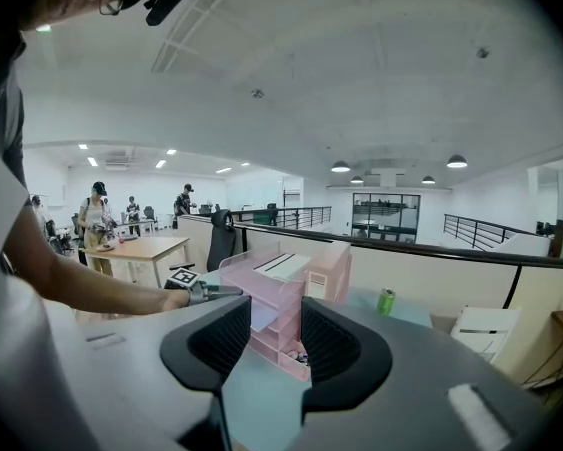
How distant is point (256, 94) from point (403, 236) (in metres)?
7.90

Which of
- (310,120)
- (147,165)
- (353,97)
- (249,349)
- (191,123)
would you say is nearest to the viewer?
(249,349)

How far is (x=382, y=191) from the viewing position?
6047 mm

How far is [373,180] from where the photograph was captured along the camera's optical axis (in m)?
5.89

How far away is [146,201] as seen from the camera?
191.71 inches

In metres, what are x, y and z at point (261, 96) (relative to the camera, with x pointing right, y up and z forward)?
(-0.290, 1.952, 1.860)

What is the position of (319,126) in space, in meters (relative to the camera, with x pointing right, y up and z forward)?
(1.124, 2.888, 3.894)

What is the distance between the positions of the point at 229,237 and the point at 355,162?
6.72 metres

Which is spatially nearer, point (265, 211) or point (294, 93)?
point (294, 93)

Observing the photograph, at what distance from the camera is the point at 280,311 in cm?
31.1

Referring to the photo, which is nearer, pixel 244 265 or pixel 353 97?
pixel 244 265

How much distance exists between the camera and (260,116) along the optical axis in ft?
10.11

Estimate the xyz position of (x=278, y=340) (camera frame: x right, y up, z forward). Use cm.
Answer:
(-0.6, -28.6, 32.4)

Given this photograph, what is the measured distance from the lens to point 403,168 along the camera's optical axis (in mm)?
4976

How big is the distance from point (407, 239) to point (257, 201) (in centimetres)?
715.1

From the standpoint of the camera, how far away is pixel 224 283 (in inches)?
16.73

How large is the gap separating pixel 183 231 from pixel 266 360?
233.8 cm

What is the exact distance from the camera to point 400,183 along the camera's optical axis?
17.604ft

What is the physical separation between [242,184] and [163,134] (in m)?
4.08

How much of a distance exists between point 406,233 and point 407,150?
377.4 cm

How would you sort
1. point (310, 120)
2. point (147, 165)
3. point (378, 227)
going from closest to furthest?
point (310, 120) < point (147, 165) < point (378, 227)

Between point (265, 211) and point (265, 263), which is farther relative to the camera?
point (265, 211)

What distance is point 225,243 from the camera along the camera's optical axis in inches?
45.63
